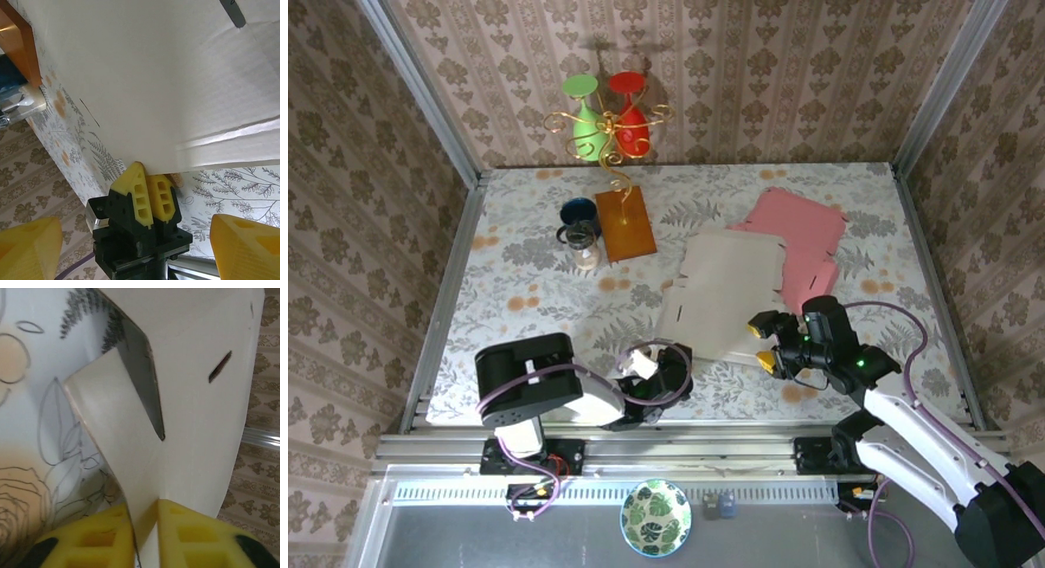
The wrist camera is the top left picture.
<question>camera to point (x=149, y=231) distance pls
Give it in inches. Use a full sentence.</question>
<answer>From where the picture was taken, point (x=149, y=231) is about 8.4 in away.</answer>
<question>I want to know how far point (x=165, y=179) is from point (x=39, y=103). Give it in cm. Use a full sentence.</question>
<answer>Going straight from point (x=165, y=179) to point (x=39, y=103) covers 34.0 cm.</answer>
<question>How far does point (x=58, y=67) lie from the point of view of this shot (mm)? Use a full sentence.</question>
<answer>From where the picture was taken, point (x=58, y=67) is about 327 mm away.</answer>
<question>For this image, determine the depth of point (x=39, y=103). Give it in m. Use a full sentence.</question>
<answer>Measured from the camera, point (x=39, y=103) is 0.463 m away.</answer>
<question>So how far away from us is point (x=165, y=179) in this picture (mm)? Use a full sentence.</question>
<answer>Measured from the camera, point (x=165, y=179) is 247 mm away.</answer>
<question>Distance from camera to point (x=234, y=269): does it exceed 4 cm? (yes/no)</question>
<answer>Yes</answer>
